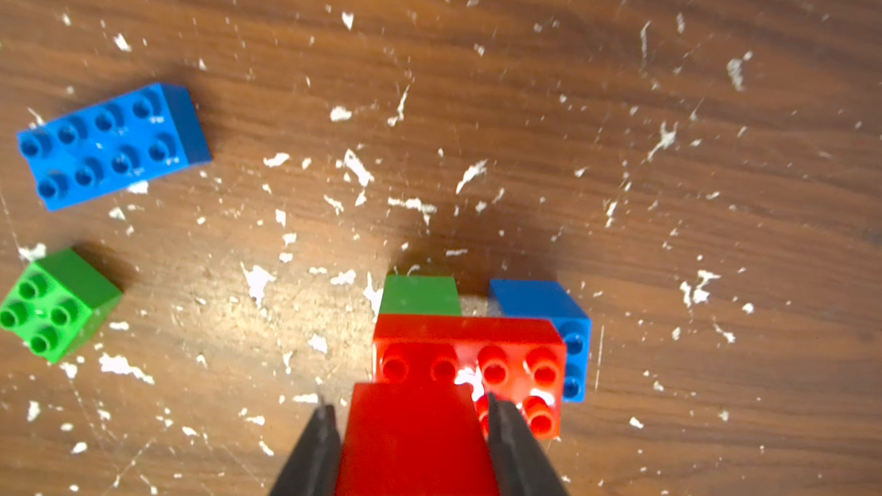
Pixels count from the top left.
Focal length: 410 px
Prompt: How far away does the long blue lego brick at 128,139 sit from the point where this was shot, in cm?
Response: 16.4

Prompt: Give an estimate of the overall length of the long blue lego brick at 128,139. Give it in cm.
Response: 6.8

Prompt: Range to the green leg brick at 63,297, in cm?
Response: 17.5

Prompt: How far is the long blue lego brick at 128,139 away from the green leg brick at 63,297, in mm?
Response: 71

